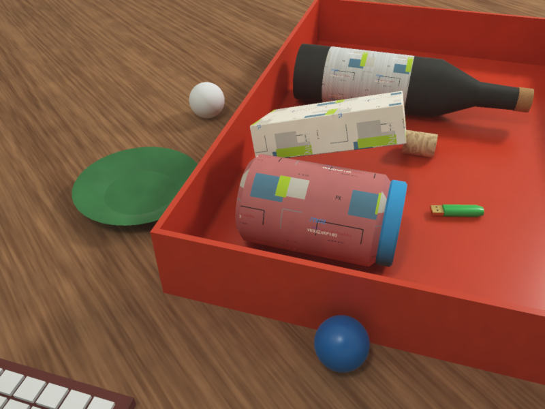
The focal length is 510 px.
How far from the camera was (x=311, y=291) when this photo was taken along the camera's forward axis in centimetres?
40.4

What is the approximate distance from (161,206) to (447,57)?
0.555 metres

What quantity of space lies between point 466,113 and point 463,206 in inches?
8.67

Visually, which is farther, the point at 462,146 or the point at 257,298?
the point at 462,146

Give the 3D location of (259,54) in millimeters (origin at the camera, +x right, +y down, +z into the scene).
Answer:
(-21, -252, 861)

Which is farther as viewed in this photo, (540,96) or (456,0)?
(456,0)

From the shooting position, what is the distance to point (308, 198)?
442mm

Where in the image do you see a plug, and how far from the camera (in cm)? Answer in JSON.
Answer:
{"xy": [457, 210], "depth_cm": 53.1}

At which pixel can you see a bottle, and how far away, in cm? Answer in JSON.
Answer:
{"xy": [396, 73], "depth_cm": 65.0}

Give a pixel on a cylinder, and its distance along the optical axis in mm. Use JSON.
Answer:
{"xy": [419, 144], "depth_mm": 606}

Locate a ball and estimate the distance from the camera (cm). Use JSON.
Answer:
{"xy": [341, 343], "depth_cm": 37.6}

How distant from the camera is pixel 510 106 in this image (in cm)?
64.7

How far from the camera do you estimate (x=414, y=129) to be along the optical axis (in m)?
0.671

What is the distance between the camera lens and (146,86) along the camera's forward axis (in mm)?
775

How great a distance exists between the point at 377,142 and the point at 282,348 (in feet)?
0.674

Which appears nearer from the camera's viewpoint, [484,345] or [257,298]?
[484,345]

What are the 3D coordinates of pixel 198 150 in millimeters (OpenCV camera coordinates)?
(-92, -67, 640)

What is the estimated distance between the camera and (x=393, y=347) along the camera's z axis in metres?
0.418

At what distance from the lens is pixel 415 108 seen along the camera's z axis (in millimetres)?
663

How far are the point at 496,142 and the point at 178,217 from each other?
42.2 centimetres

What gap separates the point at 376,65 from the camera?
65.8 cm
